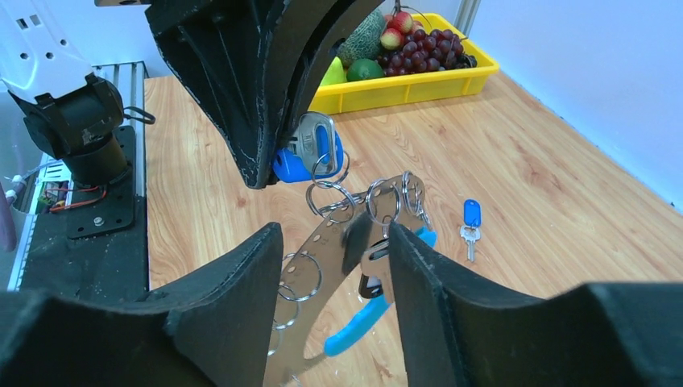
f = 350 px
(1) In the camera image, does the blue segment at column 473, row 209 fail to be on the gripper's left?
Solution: yes
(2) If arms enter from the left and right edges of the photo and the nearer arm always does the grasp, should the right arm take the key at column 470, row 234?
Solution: yes
